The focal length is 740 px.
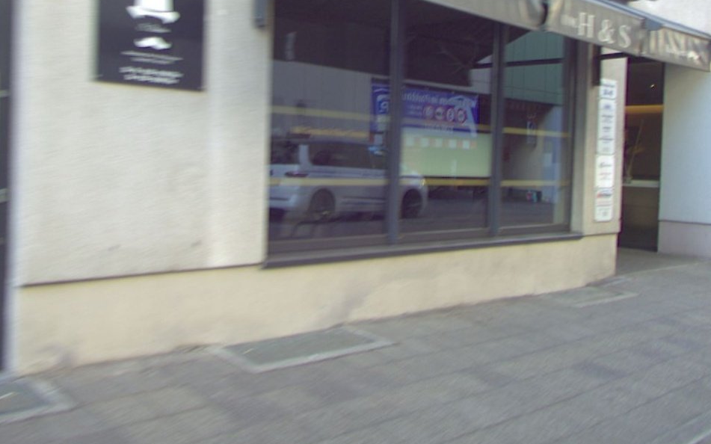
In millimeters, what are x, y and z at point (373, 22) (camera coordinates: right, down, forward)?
(253, -2805, 10823)

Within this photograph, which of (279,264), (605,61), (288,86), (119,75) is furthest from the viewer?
(288,86)

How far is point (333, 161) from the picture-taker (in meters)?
9.44

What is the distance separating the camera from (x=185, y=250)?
4714 mm

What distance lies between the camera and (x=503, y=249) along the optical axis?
7.41m

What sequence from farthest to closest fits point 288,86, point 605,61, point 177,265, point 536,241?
1. point 288,86
2. point 605,61
3. point 536,241
4. point 177,265

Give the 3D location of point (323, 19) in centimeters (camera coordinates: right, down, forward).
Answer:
(-47, -279, 1058)

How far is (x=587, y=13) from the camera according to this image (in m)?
5.67

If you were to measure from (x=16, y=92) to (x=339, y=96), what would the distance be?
23.1 feet

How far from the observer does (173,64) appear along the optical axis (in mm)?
4507

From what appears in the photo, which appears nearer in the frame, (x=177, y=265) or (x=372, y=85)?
(x=177, y=265)

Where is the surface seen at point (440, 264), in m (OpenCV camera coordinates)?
(0.72, 0.35, 6.70)

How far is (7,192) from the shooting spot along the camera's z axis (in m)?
3.89

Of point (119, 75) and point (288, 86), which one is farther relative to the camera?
point (288, 86)

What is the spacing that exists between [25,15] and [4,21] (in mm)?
117

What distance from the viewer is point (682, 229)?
12.0 meters

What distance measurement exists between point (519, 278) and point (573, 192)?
1498 millimetres

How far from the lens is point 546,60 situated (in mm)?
9345

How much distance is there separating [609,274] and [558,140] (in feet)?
5.24

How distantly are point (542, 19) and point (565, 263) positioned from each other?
11.8ft

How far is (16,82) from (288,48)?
6.64 m

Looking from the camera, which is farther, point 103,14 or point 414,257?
point 414,257

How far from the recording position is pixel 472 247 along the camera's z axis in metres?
7.02
